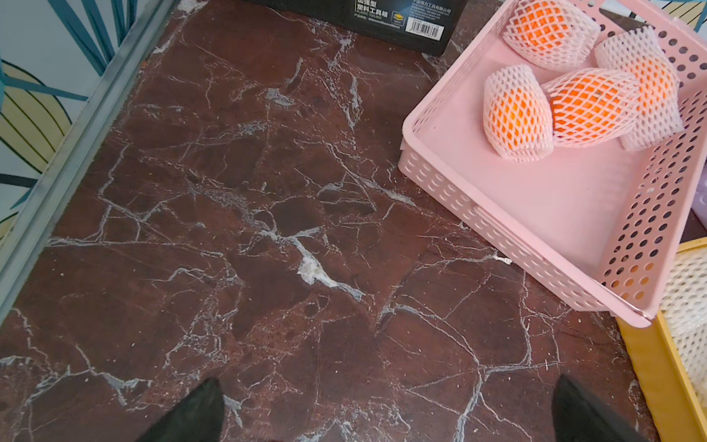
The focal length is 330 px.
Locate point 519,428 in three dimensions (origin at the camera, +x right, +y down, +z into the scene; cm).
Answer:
(15.3, 17.7, 30.0)

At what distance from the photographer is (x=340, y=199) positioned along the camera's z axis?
346 mm

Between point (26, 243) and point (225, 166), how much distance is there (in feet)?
0.633

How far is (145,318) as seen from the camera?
1.007 ft

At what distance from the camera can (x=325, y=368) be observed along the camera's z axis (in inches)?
11.99

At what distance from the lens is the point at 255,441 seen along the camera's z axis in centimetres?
28.8

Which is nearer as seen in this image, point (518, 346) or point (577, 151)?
point (518, 346)

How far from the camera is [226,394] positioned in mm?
295

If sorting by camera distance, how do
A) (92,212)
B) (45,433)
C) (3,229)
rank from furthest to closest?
1. (3,229)
2. (92,212)
3. (45,433)

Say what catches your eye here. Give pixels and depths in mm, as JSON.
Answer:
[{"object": "marble table", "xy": [273, 213], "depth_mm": 338}]

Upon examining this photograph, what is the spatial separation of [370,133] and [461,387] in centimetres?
25.7

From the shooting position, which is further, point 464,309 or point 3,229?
point 3,229

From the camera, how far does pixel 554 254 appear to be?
0.258 metres

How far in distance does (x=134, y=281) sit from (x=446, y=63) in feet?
1.307

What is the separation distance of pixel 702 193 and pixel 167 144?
0.599 meters

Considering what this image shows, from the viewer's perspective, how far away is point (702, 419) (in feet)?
0.812

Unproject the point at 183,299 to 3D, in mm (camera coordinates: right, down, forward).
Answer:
(-146, 63, 313)

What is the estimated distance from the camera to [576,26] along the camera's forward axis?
0.343 metres
